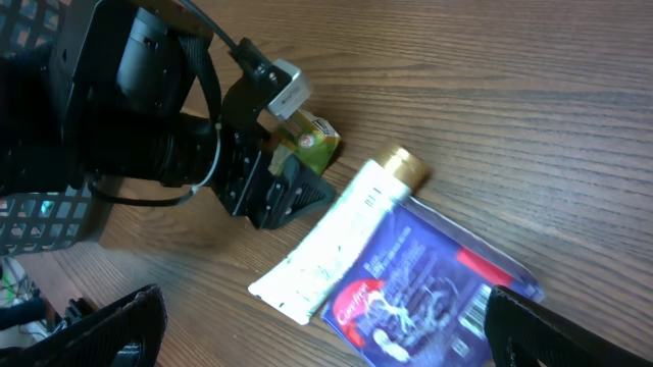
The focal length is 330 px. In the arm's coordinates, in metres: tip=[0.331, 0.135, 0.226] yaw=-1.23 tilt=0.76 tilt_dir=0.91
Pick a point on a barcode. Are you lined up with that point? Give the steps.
Barcode: at (472, 317)
Going straight down, the gripper lands at: (430, 268)
Offset right in the picture ≈ 0.028 m
Offset up in the picture ≈ -0.033 m
Picture right, in the arm's axes = (cos(yaw), sin(yaw)) = (cos(-1.23), sin(-1.23)) = (0.334, -0.942)
Picture up, in the arm's axes = (-sin(yaw), cos(yaw)) = (0.942, 0.334)
Move = offset right × picture right + offset up × picture up = 0.028 × (0.334, -0.942) + (-0.033) × (0.942, 0.334) = (-0.022, -0.037) m
New position = tip + move = (0.331, 0.135) + (-0.022, -0.037) = (0.309, 0.098) m
Distance to move = √((-0.022)² + (-0.037)²) = 0.043 m
Lined up (within 0.02 m)? 0.043 ≥ 0.02, so no
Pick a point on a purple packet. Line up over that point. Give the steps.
Purple packet: at (404, 310)
Going straight down, the gripper lands at: (430, 268)
Offset right in the picture ≈ -0.020 m
Offset up in the picture ≈ -0.032 m
Picture right, in the arm's axes = (cos(yaw), sin(yaw)) = (cos(-1.23), sin(-1.23)) = (0.334, -0.942)
Picture up, in the arm's axes = (-sin(yaw), cos(yaw)) = (0.942, 0.334)
Move = offset right × picture right + offset up × picture up = -0.020 × (0.334, -0.942) + (-0.032) × (0.942, 0.334) = (-0.037, 0.008) m
New position = tip + move = (0.331, 0.135) + (-0.037, 0.008) = (0.294, 0.143) m
Distance to move = √((-0.037)² + 0.008²) = 0.038 m
Lined up before moving (within 0.02 m)? 0.038 ≥ 0.02, so no
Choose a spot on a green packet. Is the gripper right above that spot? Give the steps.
Green packet: at (307, 136)
Going straight down, the gripper lands at: (430, 268)
Offset right in the picture ≈ -0.112 m
Offset up in the picture ≈ 0.123 m
Picture right, in the arm's axes = (cos(yaw), sin(yaw)) = (cos(-1.23), sin(-1.23)) = (0.334, -0.942)
Picture up, in the arm's axes = (-sin(yaw), cos(yaw)) = (0.942, 0.334)
Move = offset right × picture right + offset up × picture up = -0.112 × (0.334, -0.942) + 0.123 × (0.942, 0.334) = (0.078, 0.147) m
New position = tip + move = (0.331, 0.135) + (0.078, 0.147) = (0.409, 0.282) m
Distance to move = √(0.078² + 0.147²) = 0.166 m
Lined up (within 0.02 m)? 0.166 ≥ 0.02, so no
